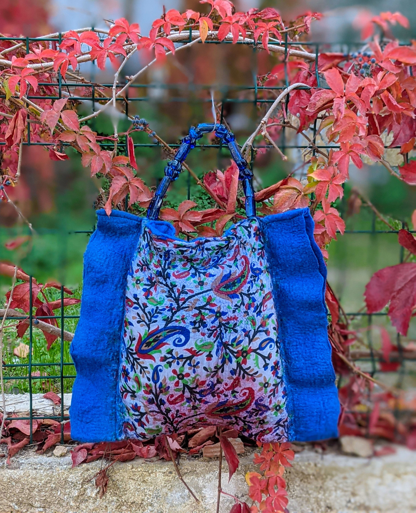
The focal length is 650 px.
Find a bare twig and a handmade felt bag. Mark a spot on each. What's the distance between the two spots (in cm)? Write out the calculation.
Bare twig: pixel (130, 82), depth ≈ 103.9 cm
Handmade felt bag: pixel (203, 327), depth ≈ 89.7 cm
Gap in the image plane ≈ 39.1 cm
Depth gap = 103.9 - 89.7 = 14.2 cm
Total distance = sqrt(gap in the image plane^2 + depth gap^2) = sqrt(39.1^2 + 14.2^2) = 41.6 cm
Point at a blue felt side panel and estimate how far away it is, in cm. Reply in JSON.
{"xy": [102, 327], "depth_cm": 93.8}
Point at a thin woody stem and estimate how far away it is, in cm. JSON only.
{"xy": [268, 115], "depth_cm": 101.0}
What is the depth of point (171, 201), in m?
1.20
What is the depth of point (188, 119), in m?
1.16
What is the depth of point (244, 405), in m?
0.91
